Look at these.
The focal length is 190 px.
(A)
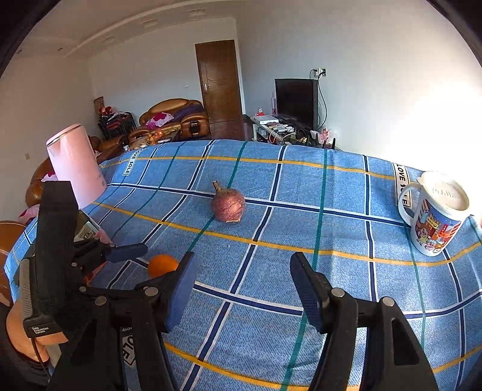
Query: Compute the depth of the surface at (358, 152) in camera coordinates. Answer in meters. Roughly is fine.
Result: 1.1
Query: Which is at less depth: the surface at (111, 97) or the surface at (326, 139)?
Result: surface at (326, 139)
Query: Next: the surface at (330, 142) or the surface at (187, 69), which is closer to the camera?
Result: surface at (330, 142)
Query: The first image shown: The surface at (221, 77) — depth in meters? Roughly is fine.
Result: 3.4
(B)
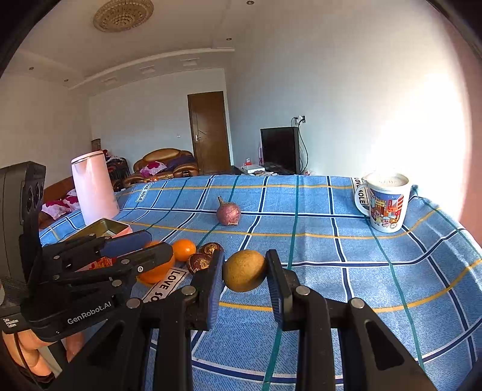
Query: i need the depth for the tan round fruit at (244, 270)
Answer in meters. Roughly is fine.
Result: 0.1
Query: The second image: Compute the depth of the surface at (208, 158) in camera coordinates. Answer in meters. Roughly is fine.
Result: 4.4
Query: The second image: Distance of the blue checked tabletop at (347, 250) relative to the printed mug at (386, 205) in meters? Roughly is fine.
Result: 0.1
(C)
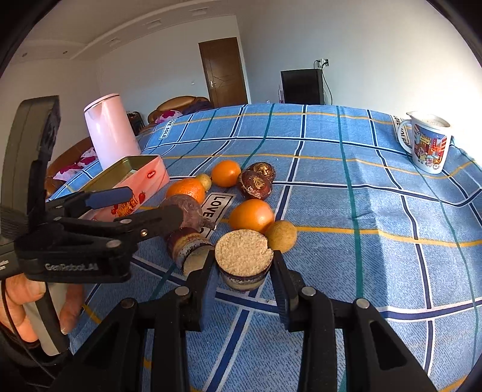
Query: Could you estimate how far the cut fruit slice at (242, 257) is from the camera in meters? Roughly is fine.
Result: 0.1
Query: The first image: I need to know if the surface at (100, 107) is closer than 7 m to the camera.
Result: Yes
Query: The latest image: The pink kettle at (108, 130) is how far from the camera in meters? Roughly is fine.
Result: 0.4
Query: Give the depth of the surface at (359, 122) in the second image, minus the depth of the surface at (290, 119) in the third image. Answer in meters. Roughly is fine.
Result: 0.6
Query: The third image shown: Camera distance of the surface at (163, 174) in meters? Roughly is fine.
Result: 0.3
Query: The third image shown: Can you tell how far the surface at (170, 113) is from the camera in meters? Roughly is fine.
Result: 3.1
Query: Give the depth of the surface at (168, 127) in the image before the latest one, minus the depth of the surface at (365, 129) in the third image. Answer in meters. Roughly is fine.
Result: 3.5
